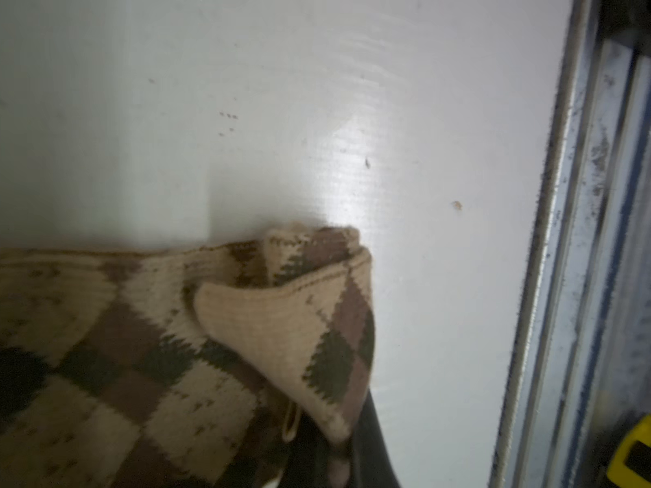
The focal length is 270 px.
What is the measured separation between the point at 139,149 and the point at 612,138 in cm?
20.2

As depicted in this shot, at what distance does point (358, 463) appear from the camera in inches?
2.42

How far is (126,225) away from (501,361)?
16.7 cm

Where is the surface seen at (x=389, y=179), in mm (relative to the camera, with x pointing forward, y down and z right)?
(96, -21, 23)

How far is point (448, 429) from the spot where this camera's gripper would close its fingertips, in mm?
74

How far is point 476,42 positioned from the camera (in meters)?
0.098

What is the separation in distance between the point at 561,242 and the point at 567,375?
79 mm

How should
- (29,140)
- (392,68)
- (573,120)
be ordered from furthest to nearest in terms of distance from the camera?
(573,120)
(392,68)
(29,140)

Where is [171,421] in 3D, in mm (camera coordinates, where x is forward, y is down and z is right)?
(75, 44, -41)

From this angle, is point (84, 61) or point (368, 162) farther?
point (368, 162)

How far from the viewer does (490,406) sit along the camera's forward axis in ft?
0.452

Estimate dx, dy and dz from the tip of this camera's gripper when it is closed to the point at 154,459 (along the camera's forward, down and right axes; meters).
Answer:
(-0.019, 0.003, -0.050)

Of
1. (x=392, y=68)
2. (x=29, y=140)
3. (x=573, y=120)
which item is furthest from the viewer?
(x=573, y=120)

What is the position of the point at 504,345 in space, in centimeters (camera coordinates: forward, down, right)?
(13.3, 4.8, 9.1)

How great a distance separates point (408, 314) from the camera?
10.9cm

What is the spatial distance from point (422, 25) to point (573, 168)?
3.94 inches

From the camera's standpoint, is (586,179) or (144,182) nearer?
(144,182)

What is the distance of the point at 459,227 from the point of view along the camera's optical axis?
0.361 feet

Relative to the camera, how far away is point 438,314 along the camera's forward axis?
0.375 ft

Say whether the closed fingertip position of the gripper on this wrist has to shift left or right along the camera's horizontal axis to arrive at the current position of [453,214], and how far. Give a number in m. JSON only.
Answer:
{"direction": "right", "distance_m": 0.048}

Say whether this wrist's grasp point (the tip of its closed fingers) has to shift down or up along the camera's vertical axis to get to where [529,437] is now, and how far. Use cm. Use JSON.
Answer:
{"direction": "down", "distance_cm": 5.3}

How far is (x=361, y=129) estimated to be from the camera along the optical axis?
0.089 m

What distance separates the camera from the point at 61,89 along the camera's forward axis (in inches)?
2.59

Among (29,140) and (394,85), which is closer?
(29,140)

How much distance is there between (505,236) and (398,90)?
0.078 metres

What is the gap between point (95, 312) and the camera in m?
0.065
